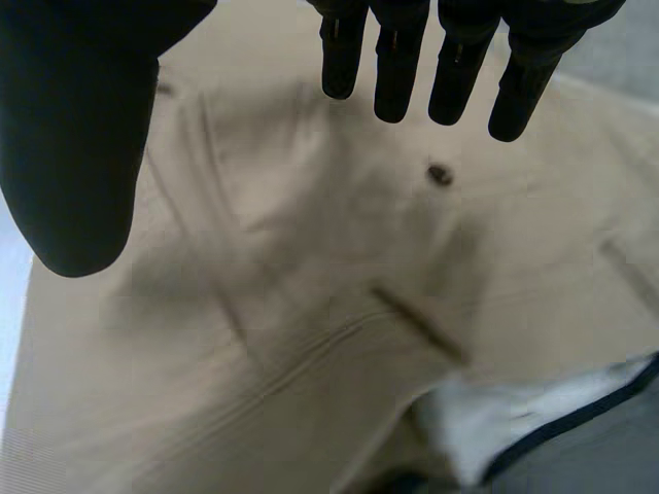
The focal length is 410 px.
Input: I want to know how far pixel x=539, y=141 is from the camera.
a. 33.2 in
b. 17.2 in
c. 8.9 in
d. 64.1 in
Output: b
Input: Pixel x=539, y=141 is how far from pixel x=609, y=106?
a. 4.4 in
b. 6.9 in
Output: b
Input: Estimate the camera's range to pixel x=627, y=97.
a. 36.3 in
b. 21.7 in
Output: b
